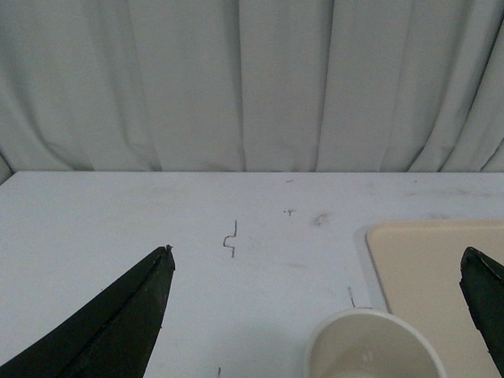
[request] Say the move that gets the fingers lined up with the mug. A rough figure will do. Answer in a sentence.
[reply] 61 millimetres right and 202 millimetres down should do it.
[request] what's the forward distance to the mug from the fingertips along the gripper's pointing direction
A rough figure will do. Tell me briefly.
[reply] 104 millimetres from the fingertips.
